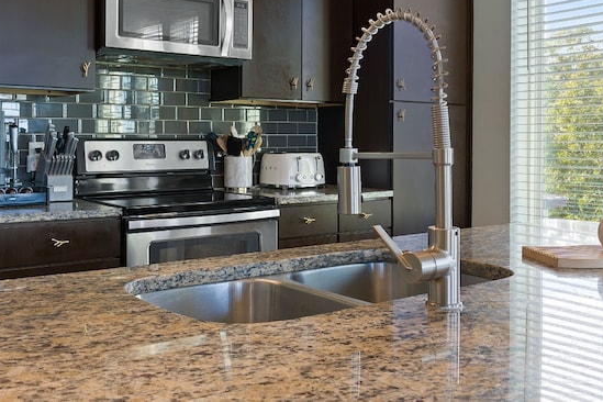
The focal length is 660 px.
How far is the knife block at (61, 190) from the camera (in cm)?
295.5
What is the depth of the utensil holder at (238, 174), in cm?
362.5
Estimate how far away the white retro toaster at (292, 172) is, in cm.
372.7
